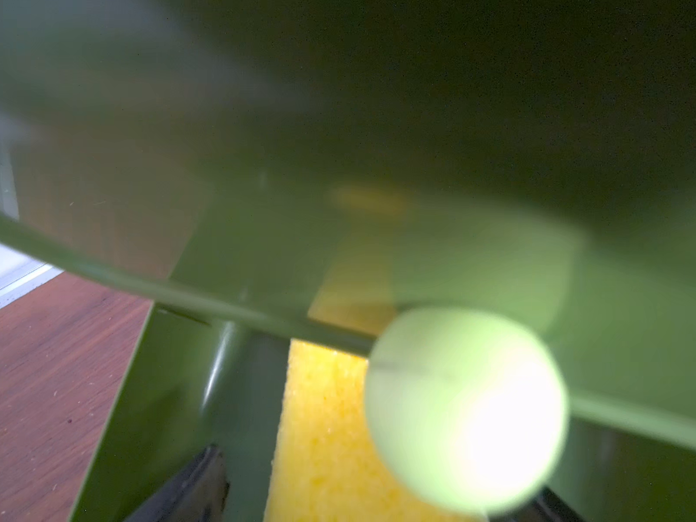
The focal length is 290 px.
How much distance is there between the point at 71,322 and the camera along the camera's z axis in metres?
0.240

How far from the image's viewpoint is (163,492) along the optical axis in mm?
68

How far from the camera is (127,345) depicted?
231 millimetres

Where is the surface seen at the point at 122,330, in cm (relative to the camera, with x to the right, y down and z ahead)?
(-18.3, 5.3, 23.6)

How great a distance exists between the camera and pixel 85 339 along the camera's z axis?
23.4 centimetres

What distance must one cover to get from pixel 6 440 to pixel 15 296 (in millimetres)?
110

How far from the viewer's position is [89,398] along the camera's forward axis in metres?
0.215

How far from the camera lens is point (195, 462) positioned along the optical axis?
0.259ft

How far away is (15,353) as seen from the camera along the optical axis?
232 millimetres

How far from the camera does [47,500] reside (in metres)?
0.190

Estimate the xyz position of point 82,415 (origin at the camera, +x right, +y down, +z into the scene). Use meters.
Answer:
(-0.196, 0.107, 0.211)
